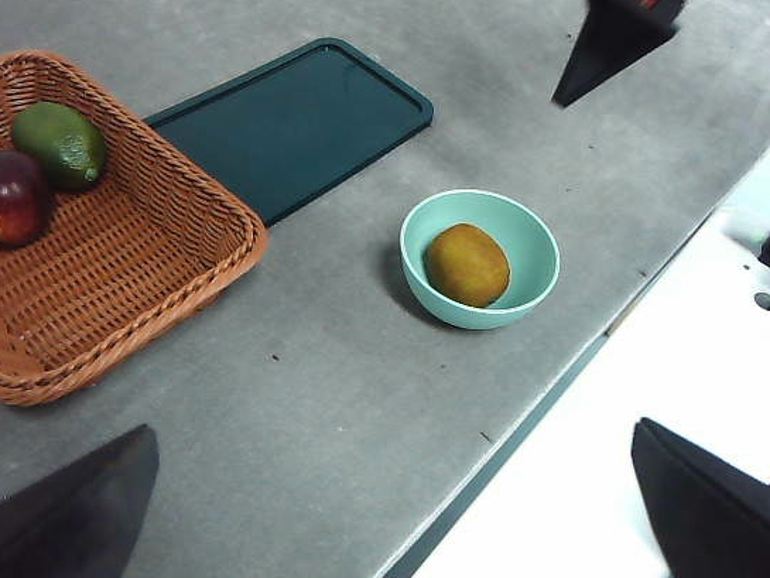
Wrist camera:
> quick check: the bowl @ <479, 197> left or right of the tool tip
right
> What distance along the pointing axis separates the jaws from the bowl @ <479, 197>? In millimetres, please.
approximately 402 mm
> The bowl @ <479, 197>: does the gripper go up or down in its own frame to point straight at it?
down
